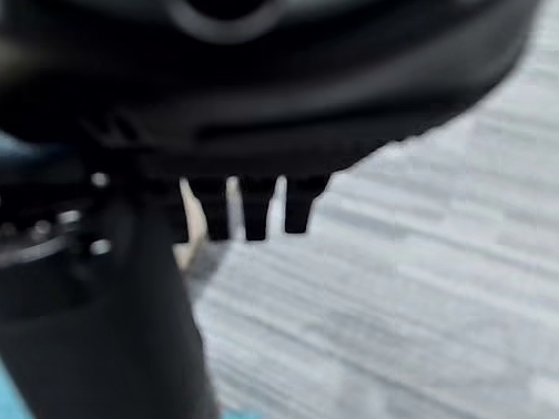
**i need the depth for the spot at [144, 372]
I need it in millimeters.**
74 mm

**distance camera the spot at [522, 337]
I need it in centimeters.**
52.2 cm

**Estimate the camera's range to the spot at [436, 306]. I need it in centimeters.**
55.4 cm

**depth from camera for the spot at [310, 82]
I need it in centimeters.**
5.3 cm

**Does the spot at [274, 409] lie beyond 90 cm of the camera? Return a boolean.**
False

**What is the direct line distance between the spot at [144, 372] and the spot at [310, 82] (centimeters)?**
7.2 cm

